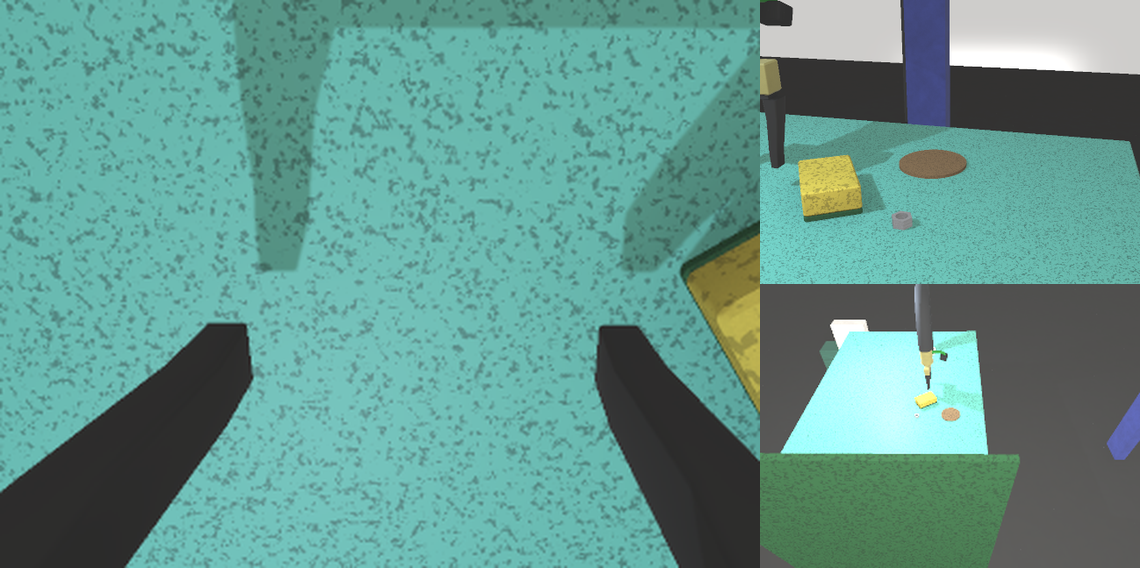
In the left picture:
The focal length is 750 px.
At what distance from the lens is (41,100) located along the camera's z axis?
0.609 ft

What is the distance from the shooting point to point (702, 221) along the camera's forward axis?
0.18 meters

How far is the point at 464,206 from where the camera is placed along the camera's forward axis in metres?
0.18

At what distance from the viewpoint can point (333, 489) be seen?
8.49 inches

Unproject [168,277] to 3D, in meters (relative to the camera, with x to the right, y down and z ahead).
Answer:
(-0.053, -0.002, 0.198)

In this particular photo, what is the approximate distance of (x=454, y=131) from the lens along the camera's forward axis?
6.96 inches

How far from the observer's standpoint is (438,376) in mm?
200

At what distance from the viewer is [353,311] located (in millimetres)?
196

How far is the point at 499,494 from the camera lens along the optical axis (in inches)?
8.30

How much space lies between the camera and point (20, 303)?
0.20m

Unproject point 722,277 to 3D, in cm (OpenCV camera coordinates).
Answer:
(7.8, -0.1, 16.3)

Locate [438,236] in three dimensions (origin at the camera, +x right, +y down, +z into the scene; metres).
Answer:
(0.015, -0.012, 0.186)
